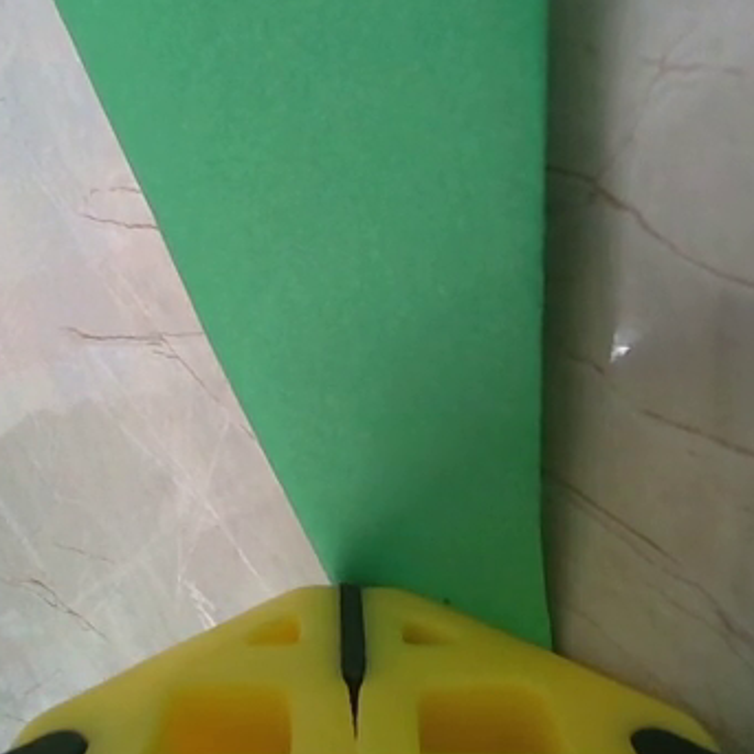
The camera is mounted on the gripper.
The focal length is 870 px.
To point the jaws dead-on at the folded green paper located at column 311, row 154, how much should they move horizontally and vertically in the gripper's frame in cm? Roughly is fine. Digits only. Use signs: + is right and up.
[+0, +5]

